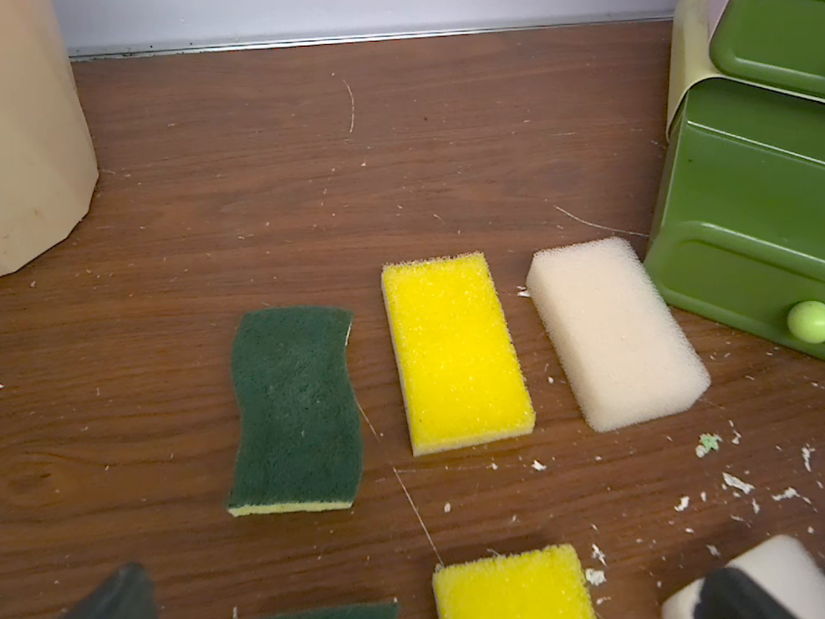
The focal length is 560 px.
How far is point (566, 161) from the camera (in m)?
0.47
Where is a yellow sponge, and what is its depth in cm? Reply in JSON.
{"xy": [468, 403], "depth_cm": 31.7}
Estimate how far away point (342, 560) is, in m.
0.28
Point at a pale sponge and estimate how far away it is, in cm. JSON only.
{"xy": [635, 371], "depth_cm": 33.0}
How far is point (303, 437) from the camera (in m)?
0.29
